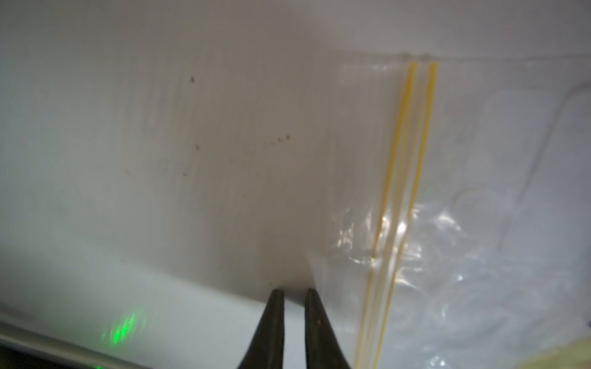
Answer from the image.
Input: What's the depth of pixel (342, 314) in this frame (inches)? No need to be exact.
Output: Roughly 4 in.
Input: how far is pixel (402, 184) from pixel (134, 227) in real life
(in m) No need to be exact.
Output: Somewhere around 0.11 m.
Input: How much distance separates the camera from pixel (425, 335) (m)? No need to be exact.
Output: Looks like 0.10 m.
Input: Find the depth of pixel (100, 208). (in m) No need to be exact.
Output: Around 0.09 m.
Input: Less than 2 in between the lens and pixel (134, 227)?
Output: no
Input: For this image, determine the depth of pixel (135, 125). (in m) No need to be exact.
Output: Roughly 0.07 m from the viewpoint.
